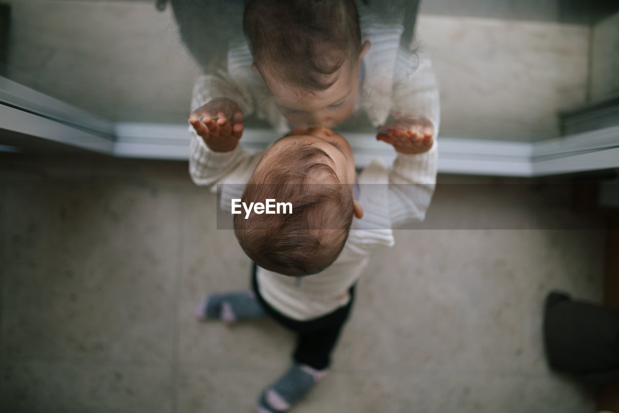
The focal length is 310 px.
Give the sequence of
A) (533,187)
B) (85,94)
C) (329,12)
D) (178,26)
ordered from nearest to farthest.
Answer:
(329,12) → (178,26) → (85,94) → (533,187)

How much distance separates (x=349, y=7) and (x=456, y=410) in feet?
3.11

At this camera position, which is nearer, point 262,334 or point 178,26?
point 178,26

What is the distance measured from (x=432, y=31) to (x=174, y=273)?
0.77 meters

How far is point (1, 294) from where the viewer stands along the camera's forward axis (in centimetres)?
81

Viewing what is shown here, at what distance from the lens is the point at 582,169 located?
0.58 m

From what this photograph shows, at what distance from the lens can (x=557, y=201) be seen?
0.71 meters

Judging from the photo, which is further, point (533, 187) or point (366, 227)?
point (533, 187)

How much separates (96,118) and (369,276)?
0.72 m

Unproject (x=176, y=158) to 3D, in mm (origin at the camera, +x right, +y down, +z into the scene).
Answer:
(-304, -110, 709)

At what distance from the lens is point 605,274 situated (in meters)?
0.80

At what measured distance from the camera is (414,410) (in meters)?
0.81

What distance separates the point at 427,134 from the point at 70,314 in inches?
37.9

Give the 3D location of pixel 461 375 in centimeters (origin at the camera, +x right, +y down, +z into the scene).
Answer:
(40, 44, 81)

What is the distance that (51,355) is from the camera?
0.81 m

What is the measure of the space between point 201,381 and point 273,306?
0.37m

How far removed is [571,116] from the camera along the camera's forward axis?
569 millimetres

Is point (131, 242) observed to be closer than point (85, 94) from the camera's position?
No

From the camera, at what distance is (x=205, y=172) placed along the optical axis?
50 centimetres

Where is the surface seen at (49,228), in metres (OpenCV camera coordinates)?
(-0.67, 0.06, 0.80)

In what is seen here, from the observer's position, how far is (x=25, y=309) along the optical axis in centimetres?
81

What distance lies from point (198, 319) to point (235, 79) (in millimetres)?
658

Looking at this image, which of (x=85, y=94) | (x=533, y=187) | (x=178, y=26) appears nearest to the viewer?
(x=178, y=26)
